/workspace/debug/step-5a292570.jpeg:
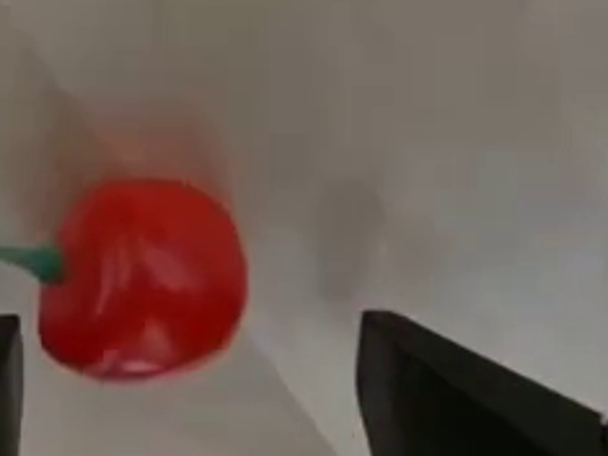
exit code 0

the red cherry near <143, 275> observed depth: 0.105 m
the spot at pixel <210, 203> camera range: 0.114 m
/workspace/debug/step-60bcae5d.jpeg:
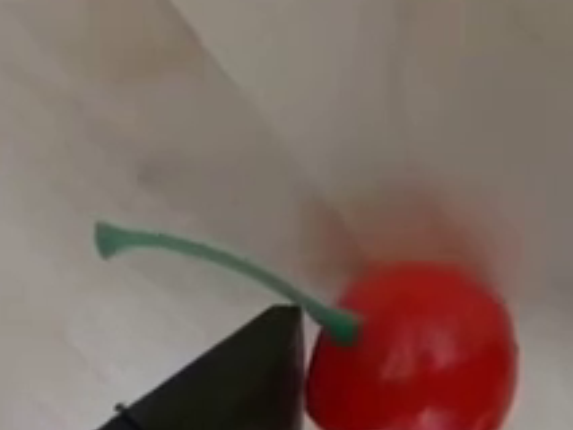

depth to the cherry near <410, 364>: 0.106 m
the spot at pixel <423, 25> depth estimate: 0.103 m
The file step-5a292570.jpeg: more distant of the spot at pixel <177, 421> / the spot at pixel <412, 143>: the spot at pixel <177, 421>
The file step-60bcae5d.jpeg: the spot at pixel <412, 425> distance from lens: 0.106 m
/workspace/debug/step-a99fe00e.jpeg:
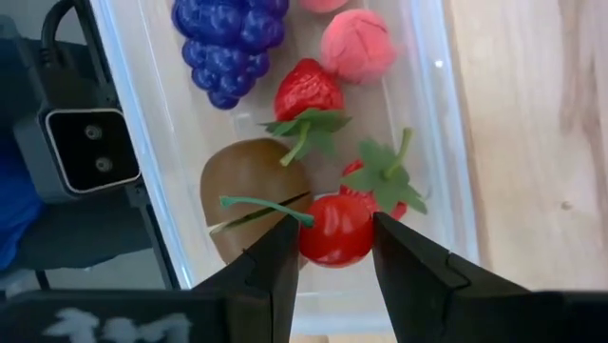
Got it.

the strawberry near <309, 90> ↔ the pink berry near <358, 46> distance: 0.026 m
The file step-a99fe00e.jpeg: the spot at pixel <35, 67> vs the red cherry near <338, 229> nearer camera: the red cherry near <338, 229>
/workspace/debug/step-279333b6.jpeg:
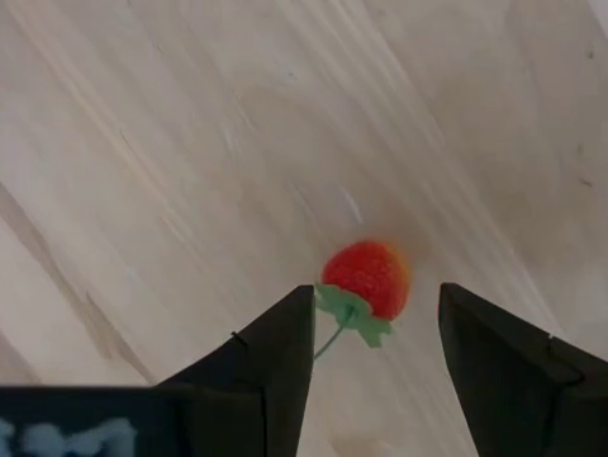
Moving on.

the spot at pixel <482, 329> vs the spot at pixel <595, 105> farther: the spot at pixel <595, 105>
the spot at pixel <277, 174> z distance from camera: 0.140 m
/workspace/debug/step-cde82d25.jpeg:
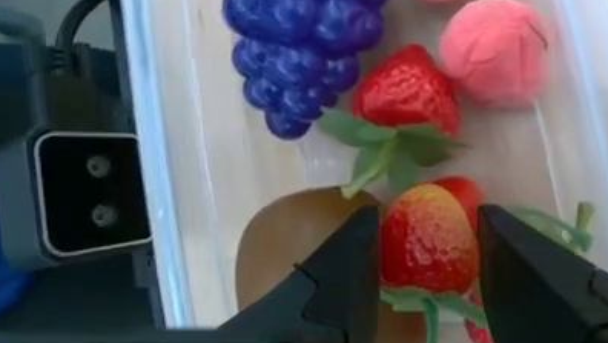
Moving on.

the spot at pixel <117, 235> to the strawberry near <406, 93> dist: 0.118 m
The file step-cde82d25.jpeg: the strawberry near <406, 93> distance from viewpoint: 0.133 m
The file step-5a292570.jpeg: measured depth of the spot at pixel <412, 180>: 0.122 m
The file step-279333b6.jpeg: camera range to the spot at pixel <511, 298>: 0.132 m
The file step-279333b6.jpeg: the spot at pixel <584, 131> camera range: 0.114 m
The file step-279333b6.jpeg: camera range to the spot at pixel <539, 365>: 0.061 m
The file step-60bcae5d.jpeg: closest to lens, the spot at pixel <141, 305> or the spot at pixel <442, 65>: the spot at pixel <442, 65>
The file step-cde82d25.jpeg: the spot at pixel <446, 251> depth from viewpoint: 0.101 m
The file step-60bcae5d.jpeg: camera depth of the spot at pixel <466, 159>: 0.111 m
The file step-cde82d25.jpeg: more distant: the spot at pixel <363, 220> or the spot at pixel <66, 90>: the spot at pixel <66, 90>
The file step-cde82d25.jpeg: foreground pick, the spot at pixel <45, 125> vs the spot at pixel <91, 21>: the spot at pixel <45, 125>
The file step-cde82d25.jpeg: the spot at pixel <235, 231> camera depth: 0.200 m
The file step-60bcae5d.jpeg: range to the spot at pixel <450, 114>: 0.108 m
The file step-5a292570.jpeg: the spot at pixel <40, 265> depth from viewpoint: 0.109 m
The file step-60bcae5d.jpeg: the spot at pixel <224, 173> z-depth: 0.117 m
